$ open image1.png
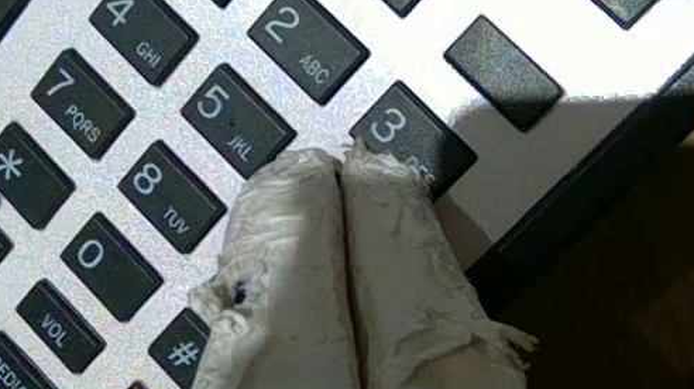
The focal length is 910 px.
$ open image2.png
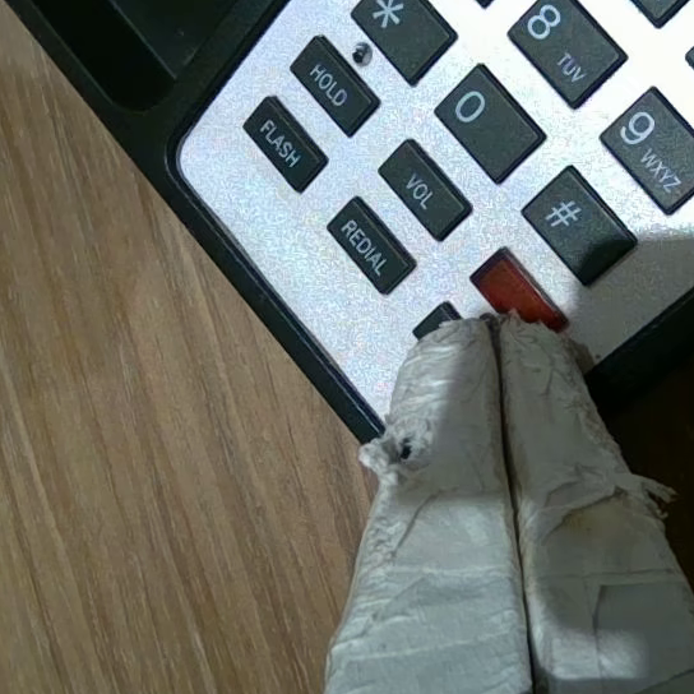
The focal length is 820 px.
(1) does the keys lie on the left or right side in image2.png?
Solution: Right
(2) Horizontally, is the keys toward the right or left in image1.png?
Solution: Left
